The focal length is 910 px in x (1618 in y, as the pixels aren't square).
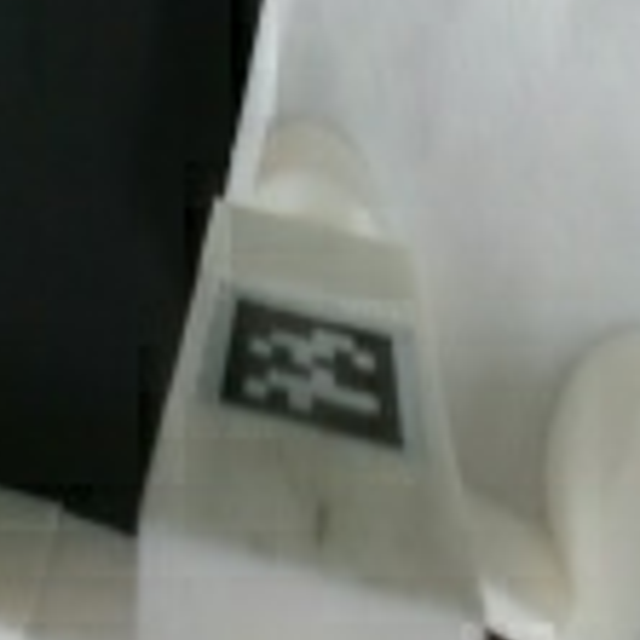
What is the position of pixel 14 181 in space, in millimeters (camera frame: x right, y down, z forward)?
(-59, -15, 172)

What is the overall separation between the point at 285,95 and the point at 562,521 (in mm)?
65

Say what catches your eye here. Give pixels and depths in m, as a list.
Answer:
- white slab (539, 60): 0.171 m
- tagged post (308, 521): 0.079 m

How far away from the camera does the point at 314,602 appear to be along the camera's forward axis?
0.075m

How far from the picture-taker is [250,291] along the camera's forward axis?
0.361 feet

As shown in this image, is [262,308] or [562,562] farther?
[562,562]

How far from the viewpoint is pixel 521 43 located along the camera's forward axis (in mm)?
171

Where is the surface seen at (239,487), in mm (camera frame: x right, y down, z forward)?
(-7, 8, 81)

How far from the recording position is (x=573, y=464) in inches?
6.42

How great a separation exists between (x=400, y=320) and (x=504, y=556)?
6.0 cm

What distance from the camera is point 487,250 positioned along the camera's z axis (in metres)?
0.176

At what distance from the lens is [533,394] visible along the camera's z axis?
181 mm

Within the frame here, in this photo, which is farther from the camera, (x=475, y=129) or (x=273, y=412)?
(x=475, y=129)

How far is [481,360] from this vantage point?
7.01 inches

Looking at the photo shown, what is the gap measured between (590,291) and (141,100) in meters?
0.088

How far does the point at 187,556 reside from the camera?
2.91 inches

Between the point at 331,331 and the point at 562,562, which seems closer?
the point at 331,331

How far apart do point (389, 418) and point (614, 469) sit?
6.9 cm
